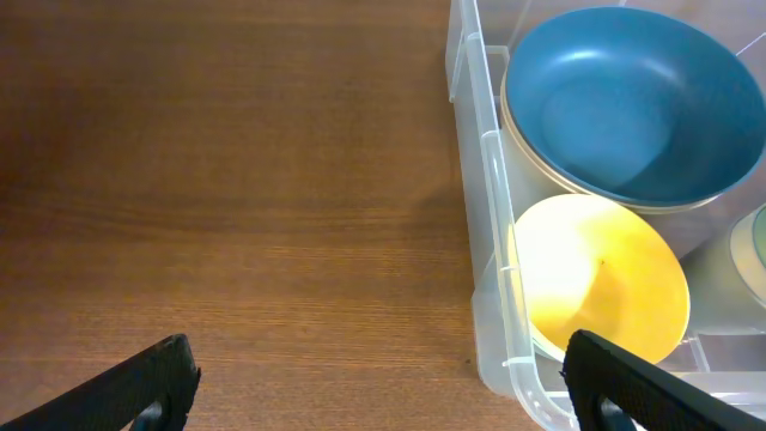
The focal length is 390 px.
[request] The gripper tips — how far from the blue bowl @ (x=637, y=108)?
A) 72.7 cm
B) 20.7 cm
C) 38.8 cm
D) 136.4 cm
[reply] C)
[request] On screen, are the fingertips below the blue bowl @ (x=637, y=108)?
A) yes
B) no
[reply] A)
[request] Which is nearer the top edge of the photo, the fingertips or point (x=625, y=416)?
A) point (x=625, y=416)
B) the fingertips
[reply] B)
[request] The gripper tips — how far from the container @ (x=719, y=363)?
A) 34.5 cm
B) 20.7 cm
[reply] A)
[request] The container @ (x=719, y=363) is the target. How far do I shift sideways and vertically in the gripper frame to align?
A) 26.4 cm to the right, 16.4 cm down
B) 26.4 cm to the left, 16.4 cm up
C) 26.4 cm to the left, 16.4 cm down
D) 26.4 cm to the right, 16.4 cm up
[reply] A)
